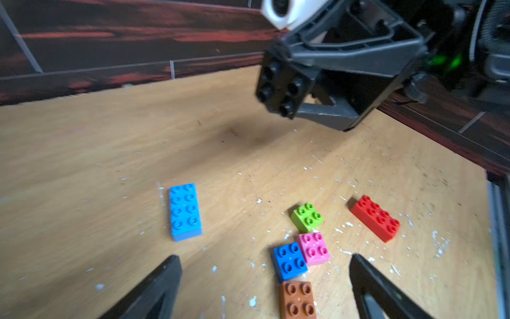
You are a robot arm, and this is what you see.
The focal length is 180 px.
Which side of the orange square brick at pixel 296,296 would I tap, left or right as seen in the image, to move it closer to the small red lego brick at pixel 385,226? left
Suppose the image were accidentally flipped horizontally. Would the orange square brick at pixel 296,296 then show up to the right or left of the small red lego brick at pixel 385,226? right
